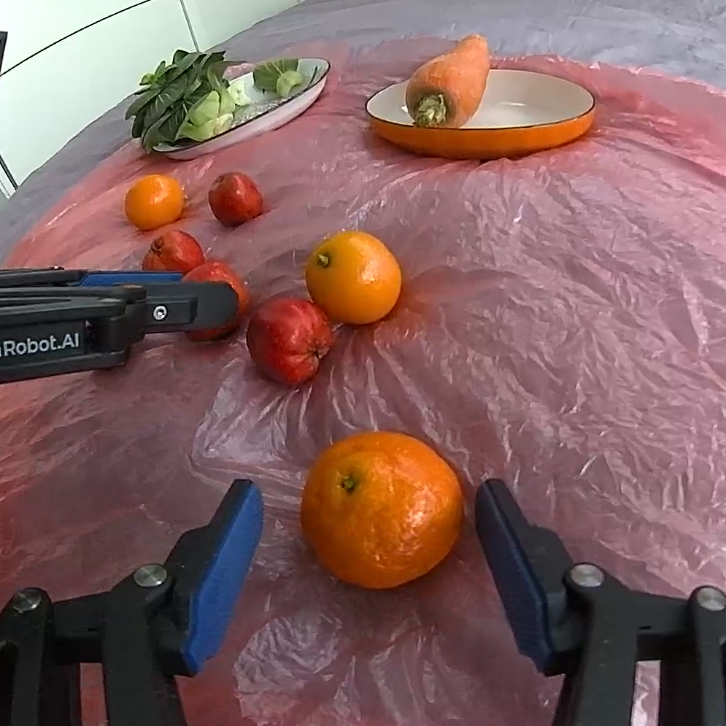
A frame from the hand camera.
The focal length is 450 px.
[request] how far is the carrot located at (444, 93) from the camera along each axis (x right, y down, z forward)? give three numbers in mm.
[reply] (48, -174, 242)
